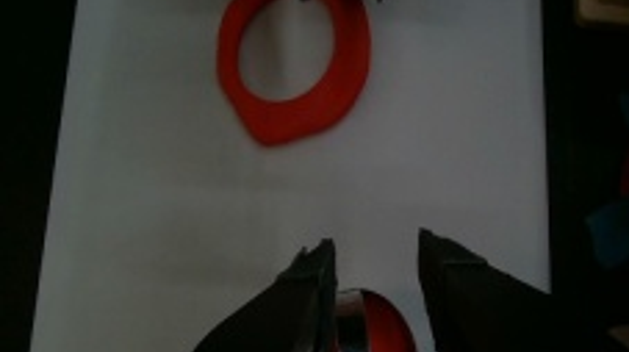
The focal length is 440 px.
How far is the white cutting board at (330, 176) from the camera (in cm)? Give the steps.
Actual size ≈ 26.9 cm
Edge pixels: (59, 159), (543, 190)
Apparent size = √((543 − 59)² + (190 − 159)²) = 485 px
Depth = focal length × actual size / apparent size = 440 × 26.9 / 485 = 24.4 cm
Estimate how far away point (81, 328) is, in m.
0.23
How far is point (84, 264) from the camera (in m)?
0.23
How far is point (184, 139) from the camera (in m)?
0.24
